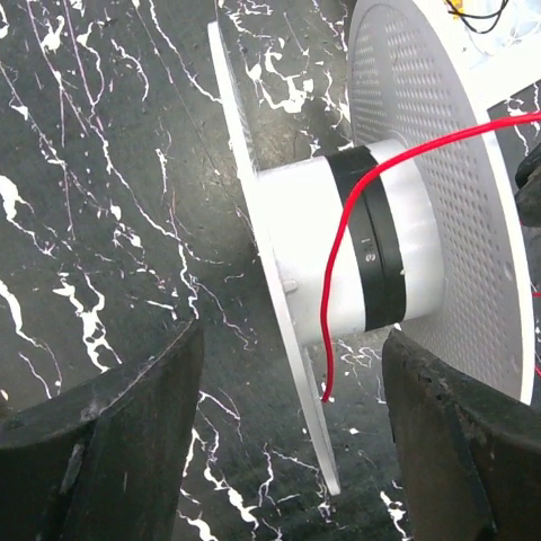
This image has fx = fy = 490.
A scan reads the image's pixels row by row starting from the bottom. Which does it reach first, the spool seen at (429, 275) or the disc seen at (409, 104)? The spool.
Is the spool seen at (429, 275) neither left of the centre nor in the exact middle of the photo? Yes.
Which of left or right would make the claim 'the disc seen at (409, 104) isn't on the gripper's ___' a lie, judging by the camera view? Right.
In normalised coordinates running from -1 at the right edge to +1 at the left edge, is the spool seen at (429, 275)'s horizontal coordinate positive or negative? Negative.
